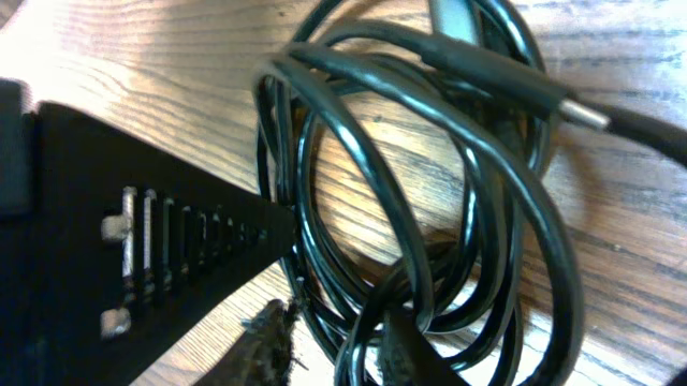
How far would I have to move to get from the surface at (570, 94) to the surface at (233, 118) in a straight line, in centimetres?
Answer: roughly 13.0 centimetres
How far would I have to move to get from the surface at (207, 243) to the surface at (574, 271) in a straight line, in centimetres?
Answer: roughly 8.7 centimetres
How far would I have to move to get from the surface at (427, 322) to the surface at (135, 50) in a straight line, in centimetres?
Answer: roughly 20.4 centimetres
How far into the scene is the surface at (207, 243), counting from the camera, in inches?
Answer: roughly 3.7 inches
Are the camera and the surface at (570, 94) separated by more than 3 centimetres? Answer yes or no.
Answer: yes
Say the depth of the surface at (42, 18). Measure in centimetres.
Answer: roughly 25.6 centimetres
